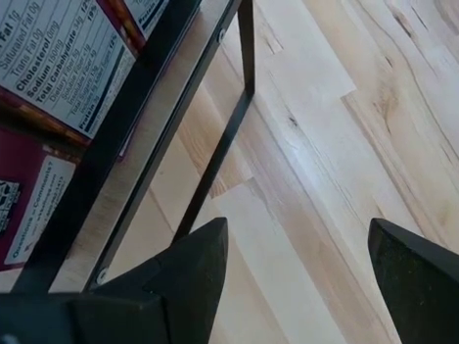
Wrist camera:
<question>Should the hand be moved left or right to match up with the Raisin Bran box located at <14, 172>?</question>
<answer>left</answer>
